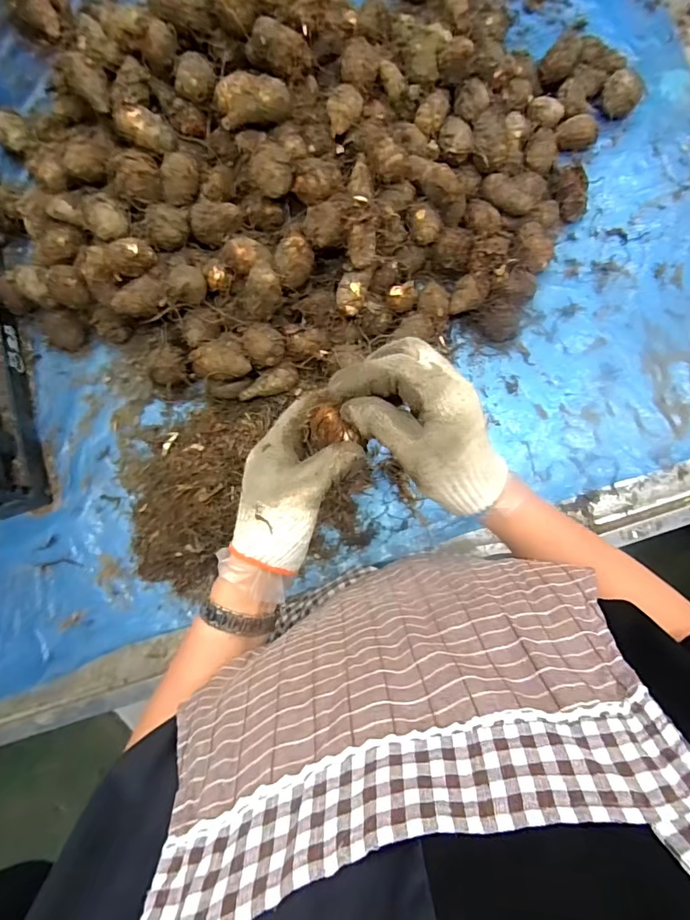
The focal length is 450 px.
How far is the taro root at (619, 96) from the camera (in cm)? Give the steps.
Opposite edges: (637, 74), (603, 113)
True size ~ 6.7 cm
Size in pixels = sqrt((637 - 603)**2 + (113 - 74)**2) = 52 px
Depth = focal length * true size / size in pixels = 450 * 6.7 / 52 = 58.0 cm
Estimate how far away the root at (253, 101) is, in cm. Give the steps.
Opposite edges: (213, 100), (292, 100)
True size ~ 8.4 cm
Size in pixels = 292 - 213 = 79 px
Depth = focal length * true size / size in pixels = 450 * 8.4 / 79 = 47.8 cm
